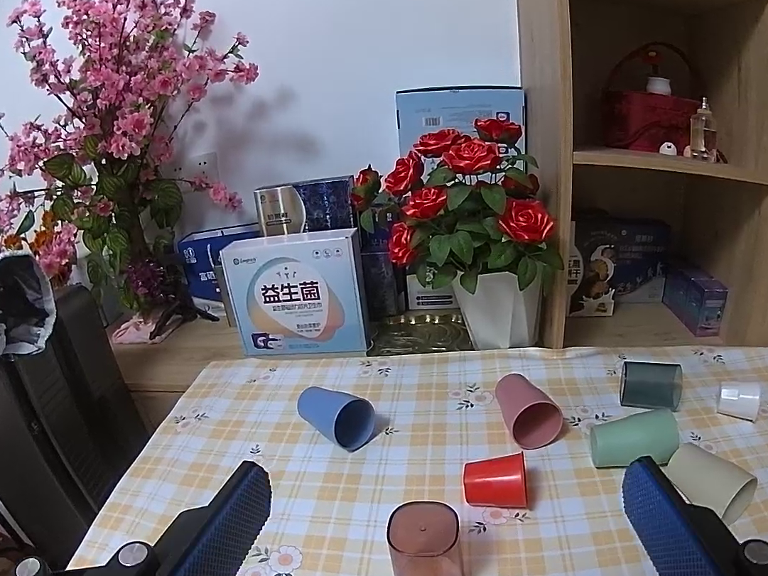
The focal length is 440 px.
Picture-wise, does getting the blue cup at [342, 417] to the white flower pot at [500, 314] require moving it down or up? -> Up
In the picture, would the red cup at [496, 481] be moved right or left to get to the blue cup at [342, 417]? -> Left
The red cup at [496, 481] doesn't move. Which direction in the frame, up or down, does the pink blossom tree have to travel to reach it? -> Down
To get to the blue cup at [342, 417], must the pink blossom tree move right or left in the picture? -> Right
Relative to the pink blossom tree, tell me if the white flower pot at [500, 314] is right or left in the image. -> Right
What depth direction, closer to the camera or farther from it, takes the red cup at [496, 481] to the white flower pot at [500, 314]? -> Farther
